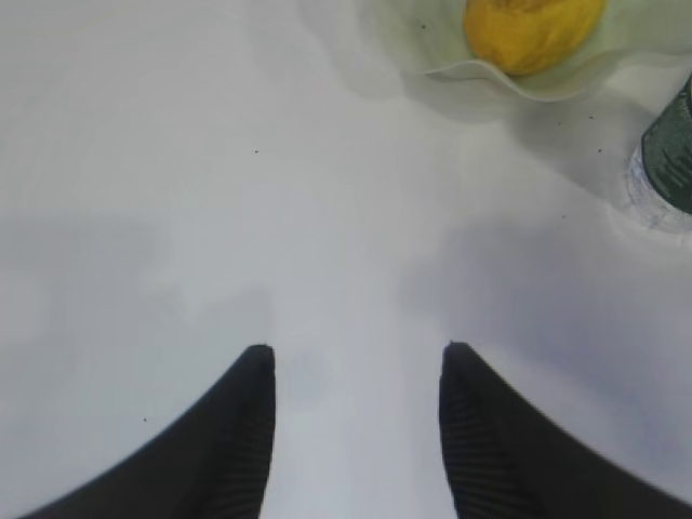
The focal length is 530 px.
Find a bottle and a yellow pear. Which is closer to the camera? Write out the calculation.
Bottle: pixel (660, 175), depth ≈ 24.7 cm
Yellow pear: pixel (524, 37), depth ≈ 27.7 cm
Depths: 24.7 < 27.7
Closer to the camera: bottle
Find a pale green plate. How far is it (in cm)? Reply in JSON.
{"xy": [422, 35], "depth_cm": 33.5}
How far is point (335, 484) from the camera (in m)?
0.254
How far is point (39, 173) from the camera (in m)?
0.342
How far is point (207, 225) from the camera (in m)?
0.313
